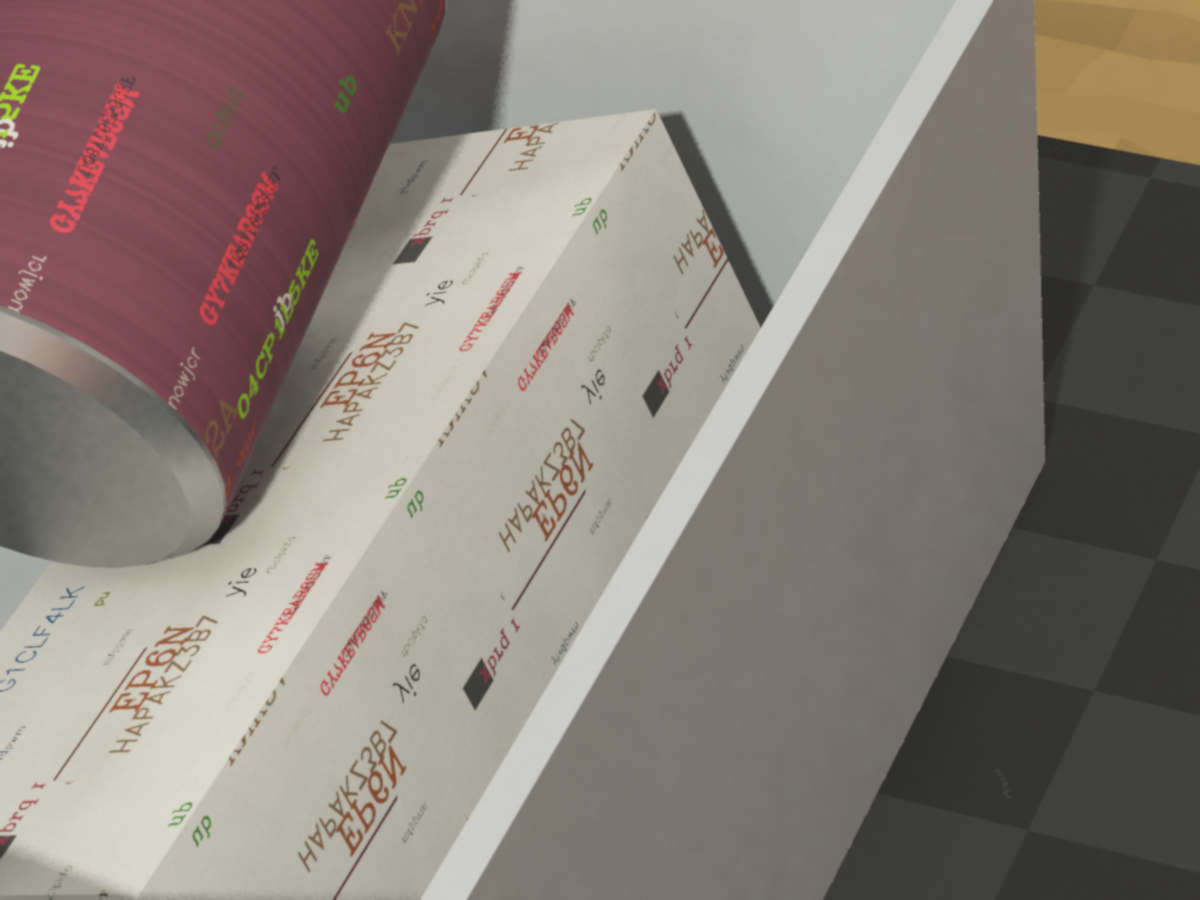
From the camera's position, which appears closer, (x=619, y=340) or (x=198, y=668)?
(x=198, y=668)

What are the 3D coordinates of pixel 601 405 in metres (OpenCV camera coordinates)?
(0.000, -0.008, 0.731)

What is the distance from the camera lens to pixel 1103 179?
2.856 feet

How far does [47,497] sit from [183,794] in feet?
0.217

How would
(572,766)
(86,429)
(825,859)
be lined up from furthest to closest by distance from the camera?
(825,859), (86,429), (572,766)

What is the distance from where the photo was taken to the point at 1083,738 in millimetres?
754

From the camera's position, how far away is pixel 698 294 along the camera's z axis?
759mm

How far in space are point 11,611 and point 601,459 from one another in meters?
0.131

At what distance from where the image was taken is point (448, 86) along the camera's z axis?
2.621 ft

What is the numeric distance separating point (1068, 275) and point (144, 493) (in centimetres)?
24.6

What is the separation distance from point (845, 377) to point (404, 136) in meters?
0.157

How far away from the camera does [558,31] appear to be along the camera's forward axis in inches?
30.67

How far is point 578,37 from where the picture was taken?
0.778 meters

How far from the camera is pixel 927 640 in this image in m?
0.758

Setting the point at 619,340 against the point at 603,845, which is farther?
the point at 619,340

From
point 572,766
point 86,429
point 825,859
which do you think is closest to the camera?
point 572,766

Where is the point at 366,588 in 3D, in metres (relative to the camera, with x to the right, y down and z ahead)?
(-0.036, 0.022, 0.672)

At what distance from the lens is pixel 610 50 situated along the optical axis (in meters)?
0.777

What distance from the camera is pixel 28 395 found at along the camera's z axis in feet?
2.144

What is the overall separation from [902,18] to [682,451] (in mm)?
84

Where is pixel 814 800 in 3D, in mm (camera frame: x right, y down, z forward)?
(36, 58, 714)

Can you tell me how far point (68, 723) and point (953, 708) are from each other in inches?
6.81

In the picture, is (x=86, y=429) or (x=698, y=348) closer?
(x=86, y=429)
